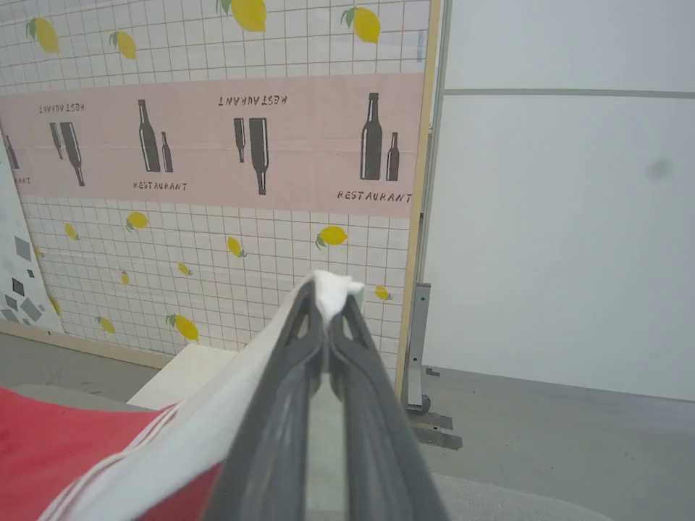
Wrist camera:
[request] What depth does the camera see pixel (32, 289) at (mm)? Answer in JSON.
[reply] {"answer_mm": 1226}
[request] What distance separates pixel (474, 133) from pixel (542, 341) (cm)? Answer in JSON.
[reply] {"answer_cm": 63.3}
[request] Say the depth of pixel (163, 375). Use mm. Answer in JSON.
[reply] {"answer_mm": 1002}
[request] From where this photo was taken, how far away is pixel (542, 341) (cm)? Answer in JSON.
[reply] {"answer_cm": 109.6}
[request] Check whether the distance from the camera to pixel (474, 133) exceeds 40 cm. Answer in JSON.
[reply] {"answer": true}
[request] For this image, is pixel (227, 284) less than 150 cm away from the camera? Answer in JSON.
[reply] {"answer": true}
